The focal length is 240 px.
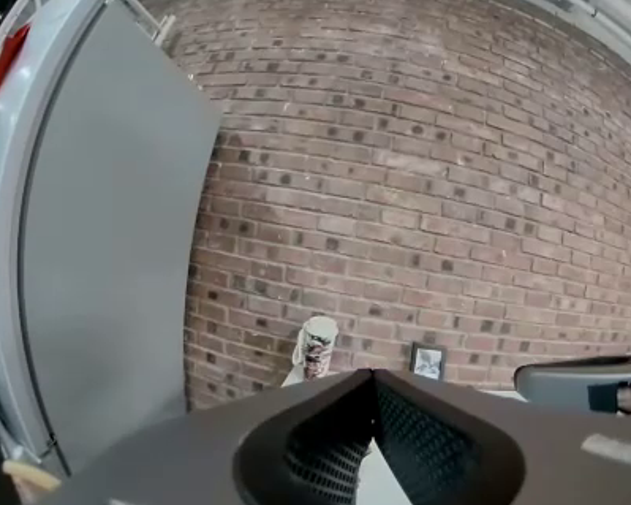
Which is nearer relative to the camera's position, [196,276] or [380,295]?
[380,295]

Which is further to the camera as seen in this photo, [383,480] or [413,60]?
[413,60]

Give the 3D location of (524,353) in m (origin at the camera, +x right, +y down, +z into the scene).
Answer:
(0.707, 0.359, 0.594)

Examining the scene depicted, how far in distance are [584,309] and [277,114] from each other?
1.321m

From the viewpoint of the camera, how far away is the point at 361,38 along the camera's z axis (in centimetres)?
68.7

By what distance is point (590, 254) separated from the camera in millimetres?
528

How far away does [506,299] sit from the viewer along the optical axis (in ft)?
1.997

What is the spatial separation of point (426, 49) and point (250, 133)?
0.679 m

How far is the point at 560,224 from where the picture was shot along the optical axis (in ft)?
1.833

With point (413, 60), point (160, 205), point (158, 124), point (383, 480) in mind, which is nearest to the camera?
point (383, 480)

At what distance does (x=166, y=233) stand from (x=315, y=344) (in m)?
0.492

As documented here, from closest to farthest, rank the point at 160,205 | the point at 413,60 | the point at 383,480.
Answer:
the point at 383,480, the point at 160,205, the point at 413,60

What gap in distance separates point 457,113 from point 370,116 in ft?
0.950

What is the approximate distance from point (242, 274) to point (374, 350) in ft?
1.574

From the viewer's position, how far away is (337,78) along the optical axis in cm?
70.6

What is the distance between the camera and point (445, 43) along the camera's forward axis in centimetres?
62.7

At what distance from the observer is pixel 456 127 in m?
0.632

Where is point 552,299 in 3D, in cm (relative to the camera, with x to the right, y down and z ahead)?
(80.7, 16.5, 56.9)

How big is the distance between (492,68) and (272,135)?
0.823m

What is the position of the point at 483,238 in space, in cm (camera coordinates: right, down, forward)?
(51.1, -4.8, 62.3)

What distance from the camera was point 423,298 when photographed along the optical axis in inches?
26.21

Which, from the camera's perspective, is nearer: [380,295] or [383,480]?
[383,480]

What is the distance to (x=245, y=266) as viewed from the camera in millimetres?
773
